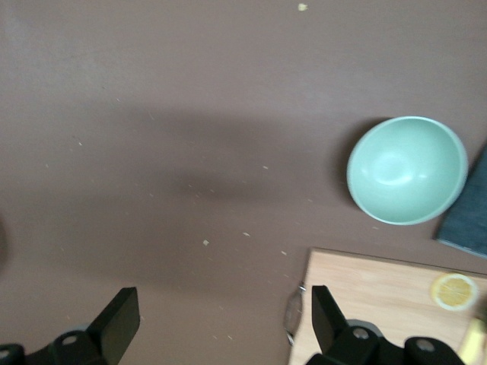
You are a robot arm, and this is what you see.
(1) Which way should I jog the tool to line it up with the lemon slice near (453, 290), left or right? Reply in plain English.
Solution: Measured against the claw, the lemon slice near (453, 290) lies right.
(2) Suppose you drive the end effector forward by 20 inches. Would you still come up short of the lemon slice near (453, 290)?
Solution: No.
